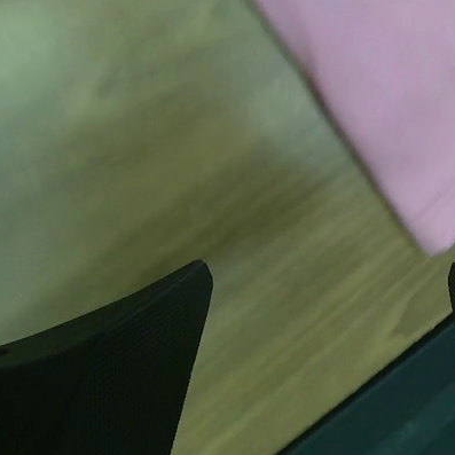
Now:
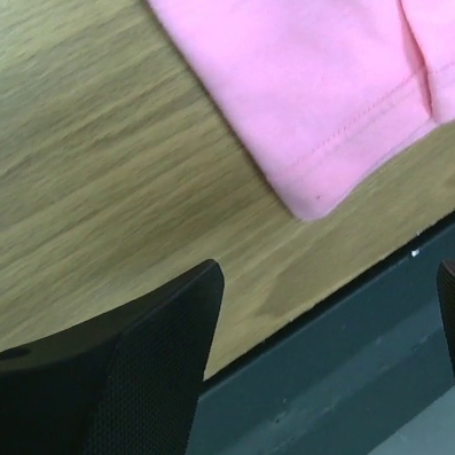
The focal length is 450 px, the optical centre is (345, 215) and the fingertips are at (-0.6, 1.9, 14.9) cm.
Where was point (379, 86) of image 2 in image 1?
out of view
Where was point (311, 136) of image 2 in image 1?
[435, 186]
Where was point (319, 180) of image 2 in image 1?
[443, 220]
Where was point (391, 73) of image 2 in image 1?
out of view
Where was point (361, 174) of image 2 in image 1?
out of view
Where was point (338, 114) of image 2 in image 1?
out of view
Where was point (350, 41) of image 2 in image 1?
out of view
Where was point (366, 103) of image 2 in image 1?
out of view
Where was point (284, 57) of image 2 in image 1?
[415, 128]
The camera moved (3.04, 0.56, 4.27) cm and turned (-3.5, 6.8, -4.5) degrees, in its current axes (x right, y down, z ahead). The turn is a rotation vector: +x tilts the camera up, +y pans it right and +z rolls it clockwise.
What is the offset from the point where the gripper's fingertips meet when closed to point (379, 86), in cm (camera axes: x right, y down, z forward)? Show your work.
In image 1: out of view, so can't triangulate
Estimated depth ≈ 16.9 cm
Right of the camera = (x − centre x) × depth ÷ focal length = (379 − 345) × 16.9 ÷ 450 = 1.3 cm
Down from the camera = (y − centre y) × depth ÷ focal length = (86 − 215) × 16.9 ÷ 450 = -4.8 cm
From the fingertips = (right, down, depth) − fingertips = (1.3, -4.8, 16.9) − (-0.6, 1.9, 14.9) = (1.9, -6.7, 2.0) cm
Is that point where the fingertips would close? no
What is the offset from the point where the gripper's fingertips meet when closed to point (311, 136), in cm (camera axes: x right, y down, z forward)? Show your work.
In image 1: (435, 186)
Lens distortion: small
Without the rotation = (435, 186) rotated by (3.5, -6.8, 4.5) degrees = (384, 164)
Parallax in x = 384 − 311 = 73 px
Pixels from centre = 384 − 345 = 39 px
Depth = (focal length × move right − pixels from centre × move ahead) ÷ parallax = (450 × 3.04 − 39 × 4.27) ÷ 73 = (1368 − 166.53) ÷ 73 = 1201.47 ÷ 73 = 16.5 cm
Right of the camera = (x − centre x) × depth ÷ focal length = (311 − 345) × 16.5 ÷ 450 = -1.2 cm
Down from the camera = (y − centre y) × depth ÷ focal length = (136 − 215) × 16.5 ÷ 450 = -2.9 cm
From the fingertips = (right, down, depth) − fingertips = (-1.2, -2.9, 16.5) − (-0.6, 1.9, 14.9) = (-0.6, -4.8, 1.6) cm
Is that point where the fingertips would close? no
